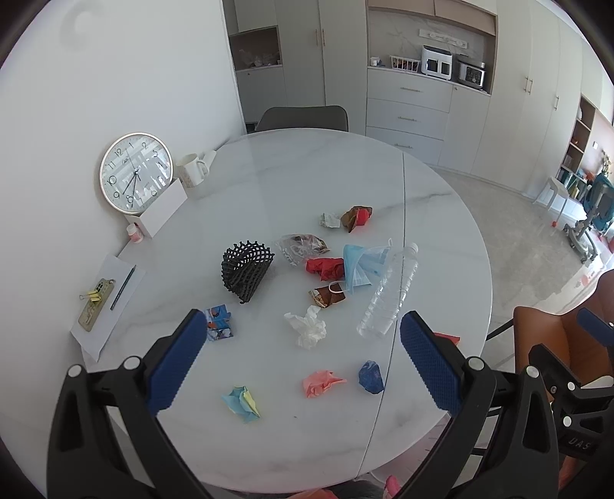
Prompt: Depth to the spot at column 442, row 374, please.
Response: 70 millimeters

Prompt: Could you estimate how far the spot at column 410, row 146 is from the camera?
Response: 1998 millimeters

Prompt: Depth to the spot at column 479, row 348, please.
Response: 336 millimeters

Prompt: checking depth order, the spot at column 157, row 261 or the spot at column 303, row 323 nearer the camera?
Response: the spot at column 303, row 323

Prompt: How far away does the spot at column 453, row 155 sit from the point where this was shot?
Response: 1868 millimeters

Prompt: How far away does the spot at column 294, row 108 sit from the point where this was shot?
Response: 1045 millimeters

